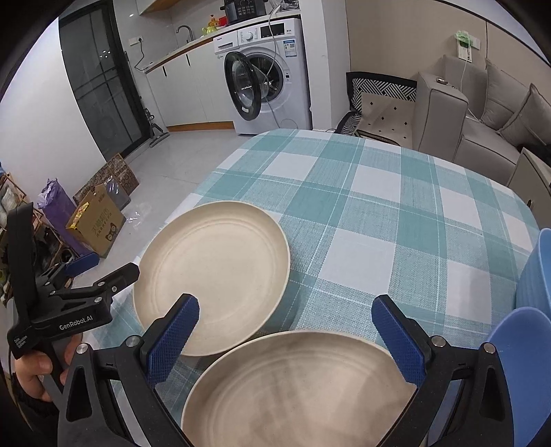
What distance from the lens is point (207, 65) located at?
1.13 meters

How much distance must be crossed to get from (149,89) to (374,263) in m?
2.62

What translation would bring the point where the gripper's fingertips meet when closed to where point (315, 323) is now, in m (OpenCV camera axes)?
(0.028, 0.046, 0.060)

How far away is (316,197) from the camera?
0.29 metres

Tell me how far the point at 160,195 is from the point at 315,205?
1260 millimetres

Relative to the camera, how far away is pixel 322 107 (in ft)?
3.56

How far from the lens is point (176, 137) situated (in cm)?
183.4

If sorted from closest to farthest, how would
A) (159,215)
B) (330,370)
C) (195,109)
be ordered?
(330,370) < (159,215) < (195,109)

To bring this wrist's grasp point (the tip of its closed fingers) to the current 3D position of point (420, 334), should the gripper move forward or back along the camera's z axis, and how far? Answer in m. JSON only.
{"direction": "back", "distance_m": 0.062}

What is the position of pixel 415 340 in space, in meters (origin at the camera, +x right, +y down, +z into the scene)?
(0.051, 0.041, 0.064)

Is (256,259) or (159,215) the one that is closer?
(256,259)

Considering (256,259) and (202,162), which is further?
(202,162)

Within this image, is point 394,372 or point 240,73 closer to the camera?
point 394,372

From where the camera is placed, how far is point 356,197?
0.29 m

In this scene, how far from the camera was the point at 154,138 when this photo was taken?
1844 mm

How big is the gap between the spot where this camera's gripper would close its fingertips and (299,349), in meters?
0.07

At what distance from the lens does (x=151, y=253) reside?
24.5 cm

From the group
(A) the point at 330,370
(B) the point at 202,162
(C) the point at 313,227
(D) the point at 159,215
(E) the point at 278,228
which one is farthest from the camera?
(B) the point at 202,162

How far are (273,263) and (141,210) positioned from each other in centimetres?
130.5

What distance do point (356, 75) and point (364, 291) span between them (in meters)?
1.64

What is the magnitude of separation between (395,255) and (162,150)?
217.1 cm

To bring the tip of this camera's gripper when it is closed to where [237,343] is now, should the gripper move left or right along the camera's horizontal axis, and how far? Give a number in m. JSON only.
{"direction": "left", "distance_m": 0.042}

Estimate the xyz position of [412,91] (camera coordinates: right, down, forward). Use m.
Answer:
(0.923, -1.064, 1.041)

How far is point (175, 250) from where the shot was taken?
0.852ft

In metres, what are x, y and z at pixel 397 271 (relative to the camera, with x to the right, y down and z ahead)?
(0.125, 0.037, 0.208)

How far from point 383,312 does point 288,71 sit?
4.276ft

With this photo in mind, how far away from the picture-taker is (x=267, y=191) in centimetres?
31.8
